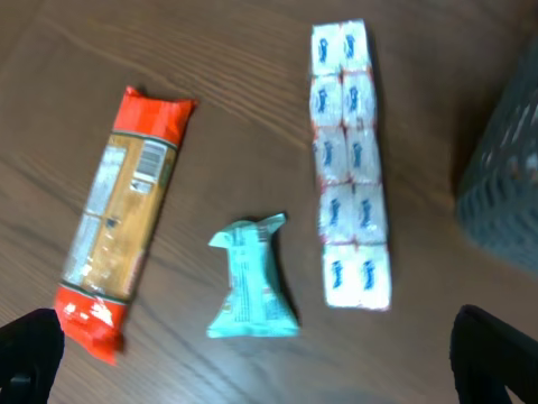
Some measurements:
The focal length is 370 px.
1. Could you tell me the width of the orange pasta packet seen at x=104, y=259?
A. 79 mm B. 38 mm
A.
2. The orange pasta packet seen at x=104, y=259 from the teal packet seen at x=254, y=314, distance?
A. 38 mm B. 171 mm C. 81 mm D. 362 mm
B.
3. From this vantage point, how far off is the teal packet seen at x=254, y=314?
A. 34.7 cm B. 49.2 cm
A.
